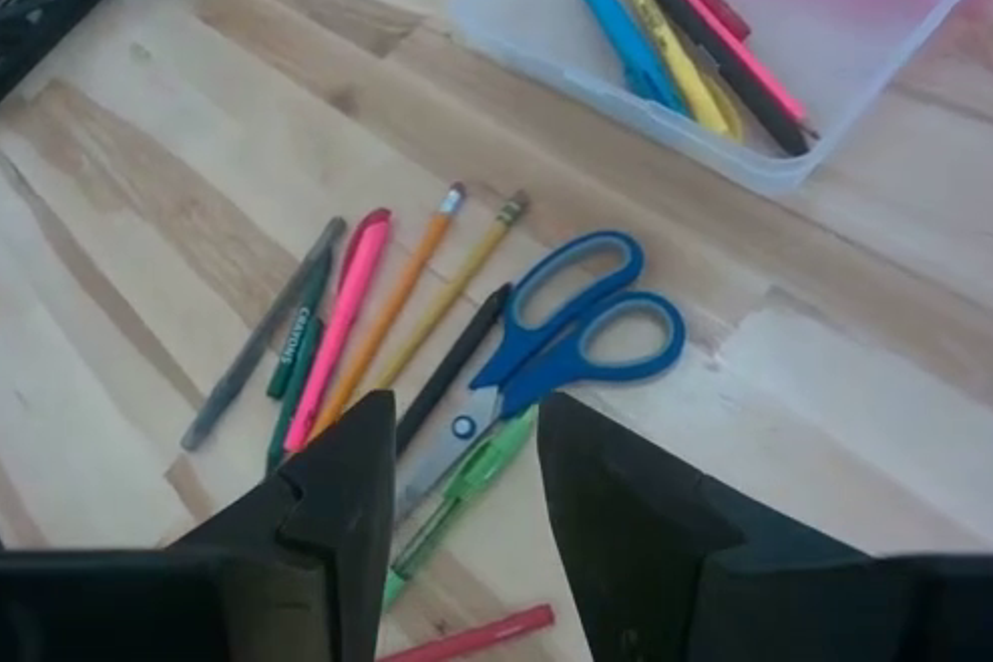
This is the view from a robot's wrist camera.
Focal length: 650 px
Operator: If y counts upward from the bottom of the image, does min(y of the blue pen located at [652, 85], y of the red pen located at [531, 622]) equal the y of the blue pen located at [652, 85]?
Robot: no
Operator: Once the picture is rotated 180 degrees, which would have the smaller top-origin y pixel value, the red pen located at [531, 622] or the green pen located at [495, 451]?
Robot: the red pen
